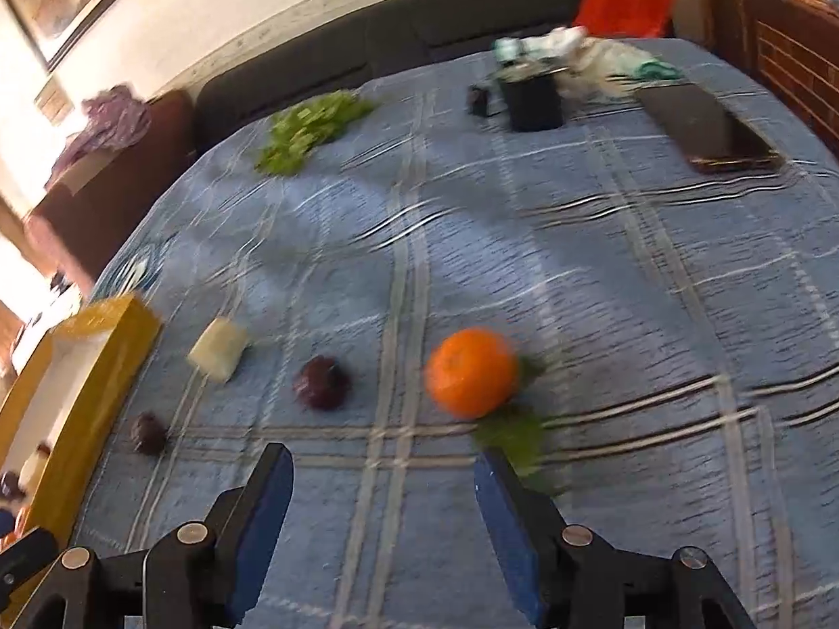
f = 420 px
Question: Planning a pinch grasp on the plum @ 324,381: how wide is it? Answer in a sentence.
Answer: My estimate is 0.03 m.

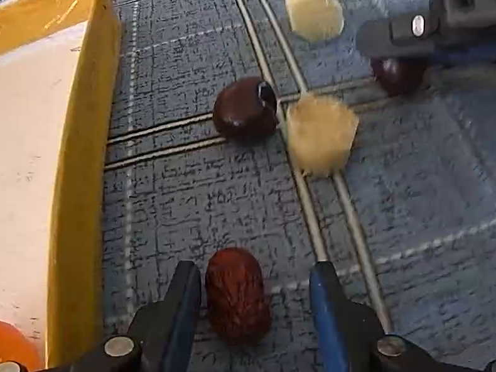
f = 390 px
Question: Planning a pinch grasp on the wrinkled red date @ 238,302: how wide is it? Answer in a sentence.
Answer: My estimate is 0.02 m.

